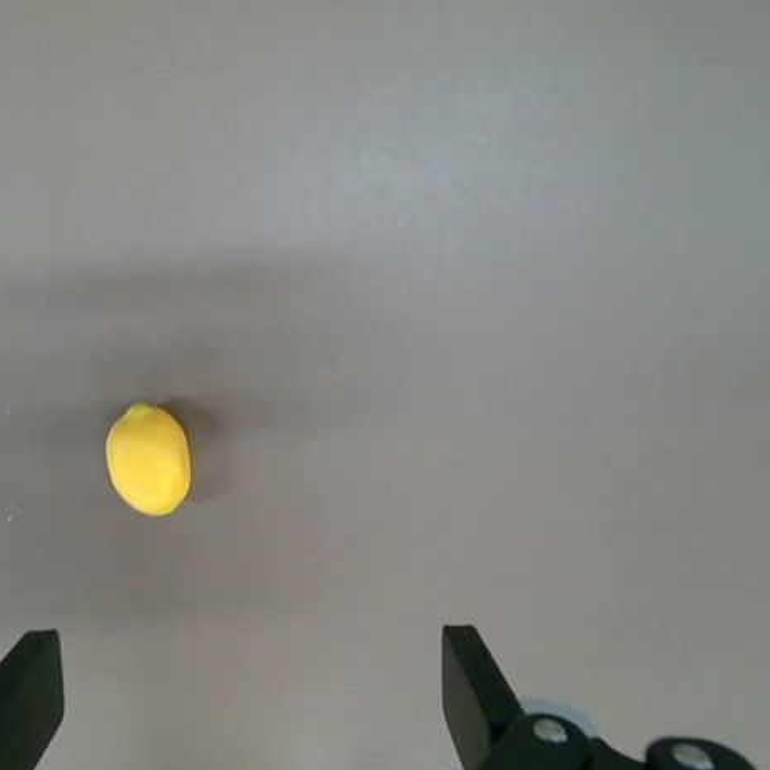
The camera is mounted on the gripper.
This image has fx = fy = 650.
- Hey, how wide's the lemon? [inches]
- 2.6 in
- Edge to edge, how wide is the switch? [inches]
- This image doesn't seem to have a switch in it.
